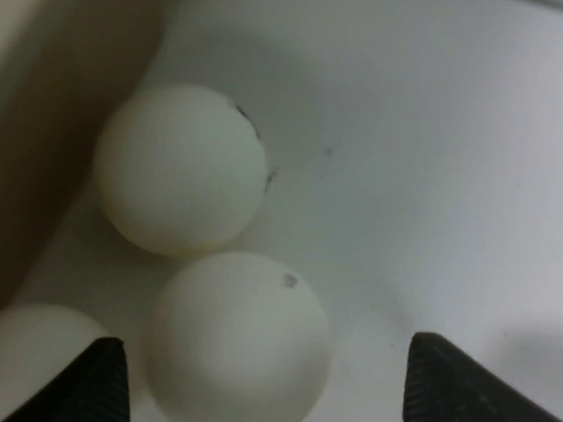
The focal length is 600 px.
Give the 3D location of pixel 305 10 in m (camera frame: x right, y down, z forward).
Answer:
(0.007, -0.064, 0.195)

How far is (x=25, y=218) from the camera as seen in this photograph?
14.2cm

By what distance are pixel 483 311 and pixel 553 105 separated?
0.202ft

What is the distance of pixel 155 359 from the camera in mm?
129

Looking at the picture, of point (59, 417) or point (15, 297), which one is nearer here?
point (59, 417)

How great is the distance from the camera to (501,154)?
172mm

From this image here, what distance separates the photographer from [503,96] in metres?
0.18

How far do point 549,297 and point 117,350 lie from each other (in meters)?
0.11

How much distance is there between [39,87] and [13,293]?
0.06m

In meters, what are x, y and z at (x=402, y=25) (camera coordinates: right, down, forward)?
(0.037, -0.056, 0.189)

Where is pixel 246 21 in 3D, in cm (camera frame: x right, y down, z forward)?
(-1.1, -6.1, 19.7)

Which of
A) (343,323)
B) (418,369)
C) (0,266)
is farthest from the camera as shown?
(343,323)

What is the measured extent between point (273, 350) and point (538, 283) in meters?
0.08

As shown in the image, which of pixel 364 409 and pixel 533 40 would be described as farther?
pixel 533 40

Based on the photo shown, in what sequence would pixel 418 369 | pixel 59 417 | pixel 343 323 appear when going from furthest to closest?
pixel 343 323
pixel 418 369
pixel 59 417

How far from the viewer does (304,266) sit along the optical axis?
0.556 feet

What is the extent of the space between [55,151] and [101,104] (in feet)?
0.07

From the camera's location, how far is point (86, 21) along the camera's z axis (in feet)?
0.43

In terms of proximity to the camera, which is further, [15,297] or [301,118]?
[301,118]

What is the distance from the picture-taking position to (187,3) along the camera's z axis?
20.2 centimetres

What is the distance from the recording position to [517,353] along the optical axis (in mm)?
156

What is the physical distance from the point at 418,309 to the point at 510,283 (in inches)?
0.96

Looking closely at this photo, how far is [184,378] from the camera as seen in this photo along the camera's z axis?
0.407ft
